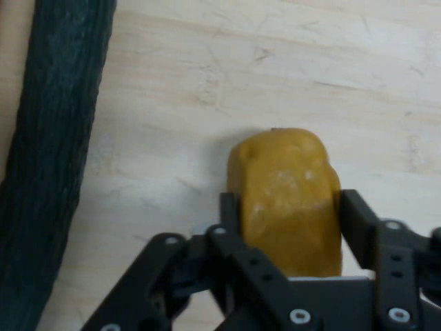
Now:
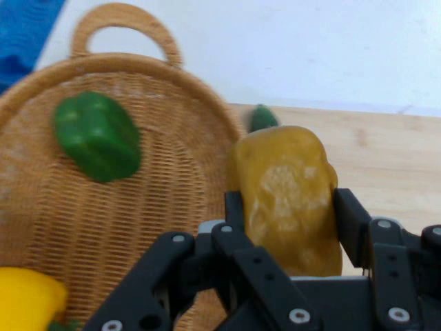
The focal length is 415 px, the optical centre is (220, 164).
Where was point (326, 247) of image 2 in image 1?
moved
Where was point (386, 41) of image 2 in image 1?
out of view
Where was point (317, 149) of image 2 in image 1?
moved
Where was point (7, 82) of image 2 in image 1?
out of view
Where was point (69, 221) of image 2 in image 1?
out of view
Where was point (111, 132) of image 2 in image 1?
out of view
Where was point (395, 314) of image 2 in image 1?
on the gripper
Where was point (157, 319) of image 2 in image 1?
on the gripper
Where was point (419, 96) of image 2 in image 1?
out of view
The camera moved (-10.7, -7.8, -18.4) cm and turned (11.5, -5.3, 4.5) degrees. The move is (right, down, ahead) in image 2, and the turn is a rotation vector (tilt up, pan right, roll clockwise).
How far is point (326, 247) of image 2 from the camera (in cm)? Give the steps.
In image 1: it moved, so can't triangulate
Depth ≈ 17.7 cm
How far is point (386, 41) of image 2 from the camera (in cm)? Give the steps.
In image 1: out of view, so can't triangulate
Depth ≈ 54.5 cm
